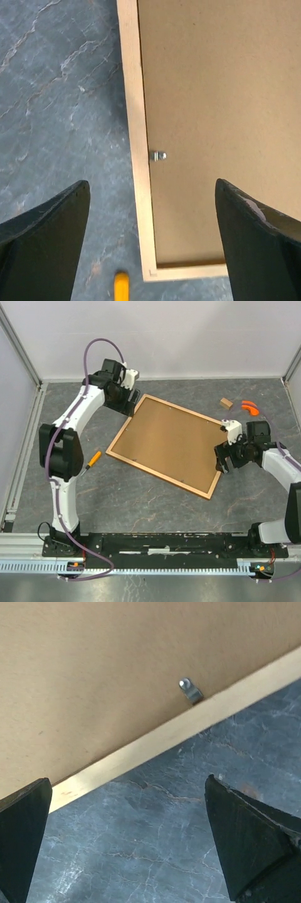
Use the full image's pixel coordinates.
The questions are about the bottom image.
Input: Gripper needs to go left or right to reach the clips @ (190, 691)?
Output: Right
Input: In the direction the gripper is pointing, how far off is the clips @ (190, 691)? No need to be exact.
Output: Around 0.05 m
